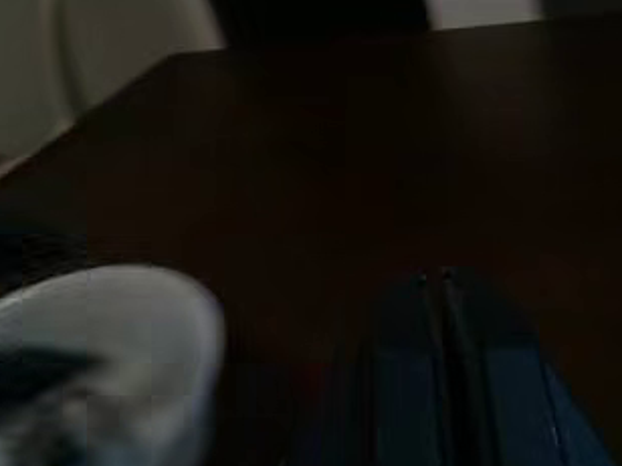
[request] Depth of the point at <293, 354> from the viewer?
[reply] 352 millimetres
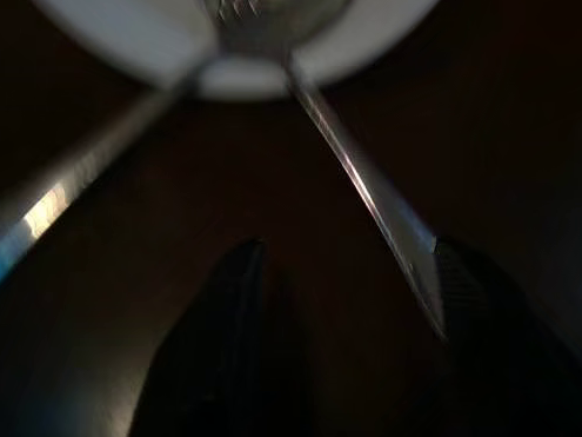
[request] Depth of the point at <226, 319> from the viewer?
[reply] 76 millimetres
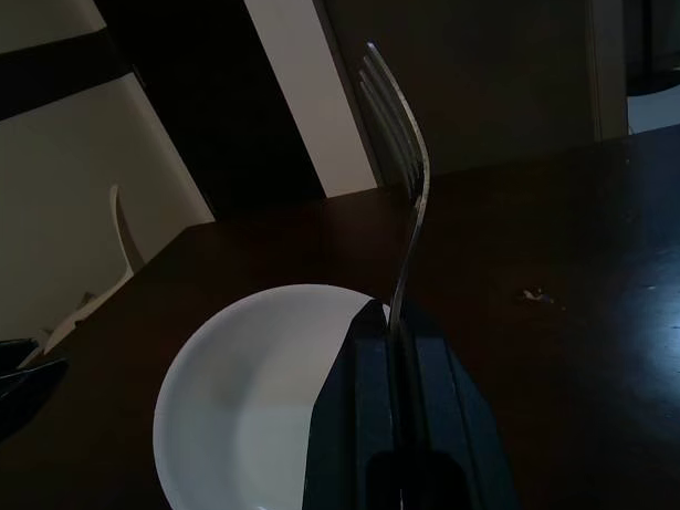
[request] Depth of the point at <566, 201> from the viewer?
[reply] 433 millimetres
